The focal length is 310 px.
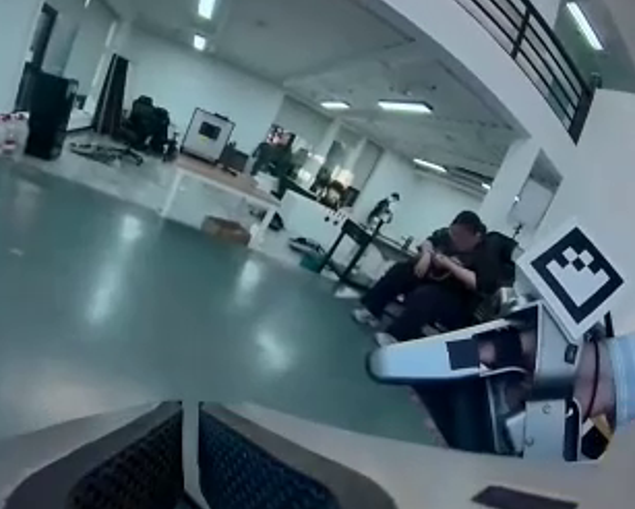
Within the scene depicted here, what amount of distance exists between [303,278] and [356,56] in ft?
10.69

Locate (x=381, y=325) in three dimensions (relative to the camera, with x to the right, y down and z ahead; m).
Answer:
(0.508, 0.546, 2.542)

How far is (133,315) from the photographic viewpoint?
1.11m

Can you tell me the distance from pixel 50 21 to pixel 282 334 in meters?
4.60

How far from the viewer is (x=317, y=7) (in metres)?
3.06

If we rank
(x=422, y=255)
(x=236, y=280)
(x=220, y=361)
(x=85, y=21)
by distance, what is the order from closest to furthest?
(x=220, y=361)
(x=236, y=280)
(x=422, y=255)
(x=85, y=21)

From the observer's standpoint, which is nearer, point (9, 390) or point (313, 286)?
point (9, 390)

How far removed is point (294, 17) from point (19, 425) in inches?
179.57

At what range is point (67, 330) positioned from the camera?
0.83 m

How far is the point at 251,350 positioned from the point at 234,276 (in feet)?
2.36

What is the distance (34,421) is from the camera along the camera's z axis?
522 mm

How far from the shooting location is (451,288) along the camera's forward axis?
226.7 cm

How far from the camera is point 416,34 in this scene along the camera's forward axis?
2.60m

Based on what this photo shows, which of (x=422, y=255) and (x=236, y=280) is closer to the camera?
(x=236, y=280)

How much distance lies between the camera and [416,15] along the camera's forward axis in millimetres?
2373

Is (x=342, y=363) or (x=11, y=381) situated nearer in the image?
(x=11, y=381)

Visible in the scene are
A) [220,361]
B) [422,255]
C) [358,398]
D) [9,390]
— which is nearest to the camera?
[9,390]

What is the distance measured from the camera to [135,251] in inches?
61.58

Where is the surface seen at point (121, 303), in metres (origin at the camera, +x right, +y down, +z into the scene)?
(-0.799, 0.215, 1.125)

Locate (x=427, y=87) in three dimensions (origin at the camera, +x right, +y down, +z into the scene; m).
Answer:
(1.582, -2.173, 4.144)

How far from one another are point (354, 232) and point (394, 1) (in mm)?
2127

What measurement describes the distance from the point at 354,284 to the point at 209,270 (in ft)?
5.71

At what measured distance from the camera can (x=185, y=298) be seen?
1437 millimetres
